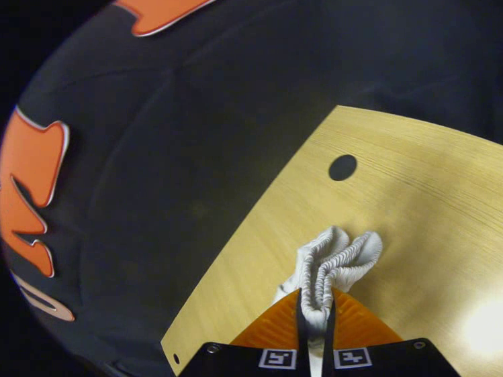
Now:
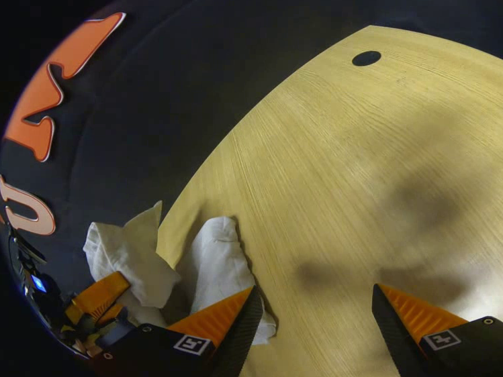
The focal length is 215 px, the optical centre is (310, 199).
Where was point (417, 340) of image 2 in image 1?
on the gripper
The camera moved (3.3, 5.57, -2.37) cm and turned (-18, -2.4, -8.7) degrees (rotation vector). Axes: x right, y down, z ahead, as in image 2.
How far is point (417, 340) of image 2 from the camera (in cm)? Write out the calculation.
Same point in image 1: it moves with the camera, so can't triangulate
Depth ≈ 7.0 cm
